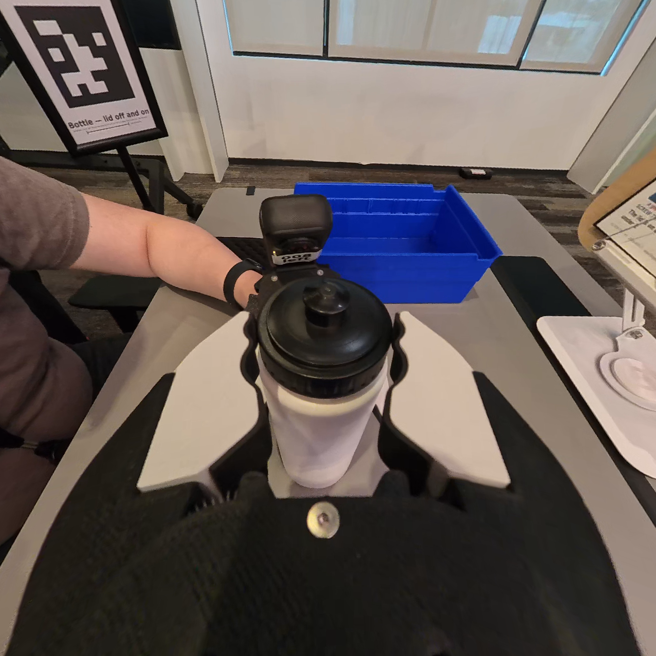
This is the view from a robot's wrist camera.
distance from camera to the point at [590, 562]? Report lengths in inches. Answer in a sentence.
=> Seen from the camera, the point at [590, 562] lies at a depth of 1.9 in.
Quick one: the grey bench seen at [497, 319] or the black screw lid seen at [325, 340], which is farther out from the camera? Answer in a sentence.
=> Given the black screw lid seen at [325, 340] and the grey bench seen at [497, 319], the farther one from the lens is the grey bench.
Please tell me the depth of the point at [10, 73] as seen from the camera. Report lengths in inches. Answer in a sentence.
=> The depth of the point at [10, 73] is 77.9 in.
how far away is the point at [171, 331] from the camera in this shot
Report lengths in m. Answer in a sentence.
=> In camera coordinates, the point at [171, 331] has a depth of 0.393 m.
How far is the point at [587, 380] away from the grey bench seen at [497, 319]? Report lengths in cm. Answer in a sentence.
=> The grey bench seen at [497, 319] lies at a distance from the point at [587, 380] of about 13.0 cm.
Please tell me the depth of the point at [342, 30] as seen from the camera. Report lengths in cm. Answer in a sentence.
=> Along the camera's viewing axis, the point at [342, 30] is 204.9 cm out.
